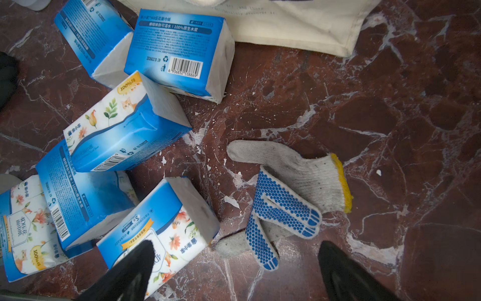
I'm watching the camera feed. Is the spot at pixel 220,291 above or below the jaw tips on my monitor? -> below
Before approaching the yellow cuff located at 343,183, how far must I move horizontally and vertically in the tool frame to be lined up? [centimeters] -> 14.1 centimetres to the right, 4.6 centimetres down
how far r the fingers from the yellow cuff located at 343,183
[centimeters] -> 19.0 centimetres
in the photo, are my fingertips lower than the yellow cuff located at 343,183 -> yes
